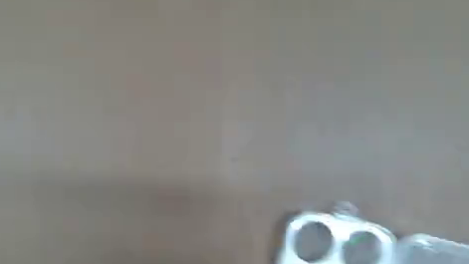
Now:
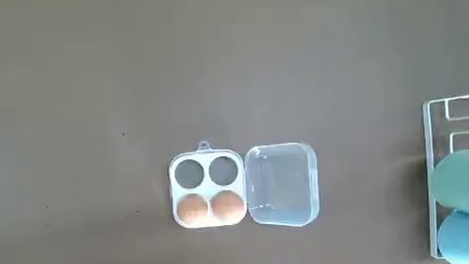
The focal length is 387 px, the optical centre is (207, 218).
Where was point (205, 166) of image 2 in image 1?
[338, 238]
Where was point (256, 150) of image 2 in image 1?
[424, 243]
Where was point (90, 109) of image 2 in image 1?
[203, 116]
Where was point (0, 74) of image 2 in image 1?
[102, 41]
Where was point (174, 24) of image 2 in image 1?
[352, 32]
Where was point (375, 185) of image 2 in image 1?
out of view
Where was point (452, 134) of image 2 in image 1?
out of view
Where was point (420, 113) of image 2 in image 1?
out of view
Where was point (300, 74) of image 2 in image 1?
out of view
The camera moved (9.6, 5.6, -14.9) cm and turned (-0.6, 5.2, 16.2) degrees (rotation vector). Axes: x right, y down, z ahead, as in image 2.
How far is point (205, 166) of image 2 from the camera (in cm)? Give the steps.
Same point in image 1: (338, 238)
Lens distortion: small
Corrected for the turn = (338, 238) rotated by (0.6, -5.2, -16.2) degrees = (300, 202)
Parallax in x = 300 − 205 = 95 px
Pixels from centre = 300 − 207 = 93 px
Depth = (focal length × move right − pixels from centre × move ahead) ÷ parallax = (387 × 9.6 − 93 × (-14.9)) ÷ 95 = (3715.2 − (-1385.7)) ÷ 95 = 5100.9 ÷ 95 = 53.7 cm
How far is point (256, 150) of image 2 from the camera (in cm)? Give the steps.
Same point in image 1: (424, 243)
Lens distortion: small
Corrected for the turn = (424, 243) rotated by (0.6, -5.2, -16.2) degrees = (378, 184)
Parallax in x = 378 − 256 = 122 px
Pixels from centre = 378 − 207 = 171 px
Depth = (focal length × move right − pixels from centre × move ahead) ÷ parallax = (387 × 9.6 − 171 × (-14.9)) ÷ 122 = (3715.2 − (-2547.9)) ÷ 122 = 6263.1 ÷ 122 = 51.3 cm
